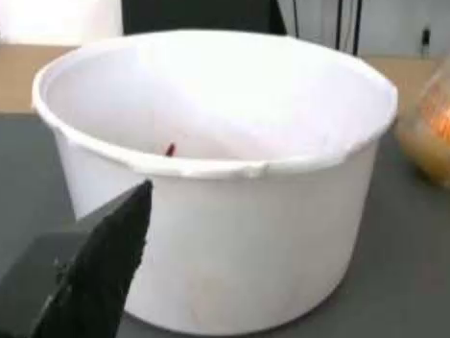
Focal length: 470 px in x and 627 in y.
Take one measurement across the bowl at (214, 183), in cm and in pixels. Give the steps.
True size ~ 22.2 cm
Edges: (214, 31), (214, 335)
Size in the image = 335 - 31 = 304 px
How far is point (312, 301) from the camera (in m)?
0.292
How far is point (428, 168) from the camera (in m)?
0.434
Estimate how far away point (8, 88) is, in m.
0.572
